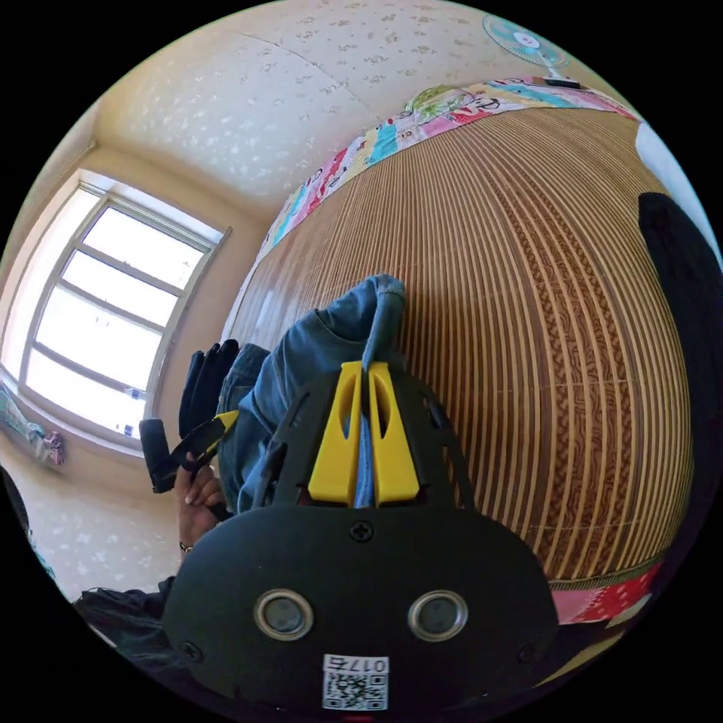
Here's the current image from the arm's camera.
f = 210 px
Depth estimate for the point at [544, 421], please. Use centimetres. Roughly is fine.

11 cm

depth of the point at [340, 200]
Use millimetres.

500 mm

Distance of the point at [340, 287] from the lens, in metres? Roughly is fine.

0.34 m

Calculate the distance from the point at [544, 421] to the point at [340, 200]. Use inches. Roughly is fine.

27 in

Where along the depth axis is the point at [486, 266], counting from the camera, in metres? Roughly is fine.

0.18 m

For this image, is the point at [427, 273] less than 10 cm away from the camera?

No

